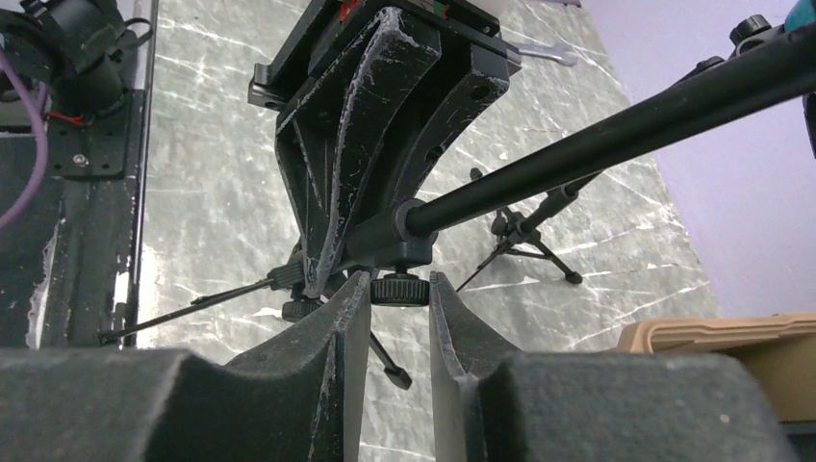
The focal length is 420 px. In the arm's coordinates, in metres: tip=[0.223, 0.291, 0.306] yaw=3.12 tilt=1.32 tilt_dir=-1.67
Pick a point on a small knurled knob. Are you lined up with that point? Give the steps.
Small knurled knob: at (400, 289)
Going straight down, the gripper lands at: (399, 281)
Error right in the image ≈ -0.001 m
Error up in the image ≈ -0.005 m
Image right, in the arm's axes = (cos(yaw), sin(yaw)) = (cos(3.12), sin(3.12)) = (-1.000, 0.022)
Image up, in the arm's axes = (-sin(yaw), cos(yaw)) = (-0.022, -1.000)
Move = error right × image right + error up × image up = -0.001 × (-1.000, 0.022) + (-0.005) × (-0.022, -1.000) = (0.001, 0.005) m
Goal = tip + move = (0.223, 0.291) + (0.001, 0.005) = (0.224, 0.296) m
Distance to move = √(0.001² + 0.005²) = 0.005 m
Lined up (within 0.02 m)? 0.005 < 0.02, so yes
